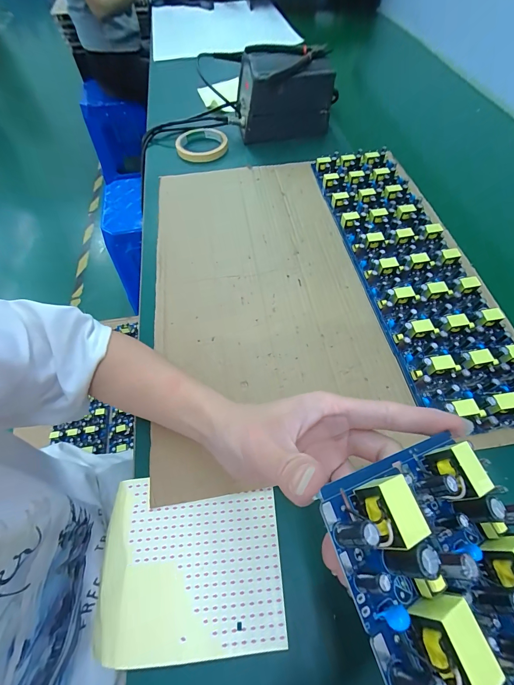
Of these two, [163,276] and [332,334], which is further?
[163,276]

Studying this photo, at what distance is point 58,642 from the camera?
27.4 cm

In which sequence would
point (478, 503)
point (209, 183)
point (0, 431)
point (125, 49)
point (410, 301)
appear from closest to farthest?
point (478, 503), point (0, 431), point (410, 301), point (209, 183), point (125, 49)

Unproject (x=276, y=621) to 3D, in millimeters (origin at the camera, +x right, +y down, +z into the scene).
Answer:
(15, 210, 215)

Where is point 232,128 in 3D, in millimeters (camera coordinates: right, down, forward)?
(-44, -401, 550)

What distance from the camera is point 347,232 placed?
0.414 metres

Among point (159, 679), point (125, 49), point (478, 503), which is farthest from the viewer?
point (125, 49)

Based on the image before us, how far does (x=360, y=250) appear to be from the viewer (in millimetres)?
387

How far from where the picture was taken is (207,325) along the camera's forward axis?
13.97 inches

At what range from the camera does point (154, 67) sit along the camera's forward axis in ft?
2.737

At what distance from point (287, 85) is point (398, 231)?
31.5 cm

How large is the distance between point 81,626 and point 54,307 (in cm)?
32.7

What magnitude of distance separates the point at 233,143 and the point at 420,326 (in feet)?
1.601

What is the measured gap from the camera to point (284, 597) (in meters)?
0.223

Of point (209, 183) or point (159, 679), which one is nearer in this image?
point (159, 679)

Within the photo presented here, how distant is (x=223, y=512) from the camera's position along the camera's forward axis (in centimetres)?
25.3

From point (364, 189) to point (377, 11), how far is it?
1004 millimetres

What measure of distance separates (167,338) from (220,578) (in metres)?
0.238

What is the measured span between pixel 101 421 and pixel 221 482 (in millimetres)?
587

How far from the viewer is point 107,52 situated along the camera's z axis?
1180mm

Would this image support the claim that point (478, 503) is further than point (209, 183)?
No

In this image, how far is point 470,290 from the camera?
340 millimetres

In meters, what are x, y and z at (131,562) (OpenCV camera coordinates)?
(-0.103, 0.181, 0.238)
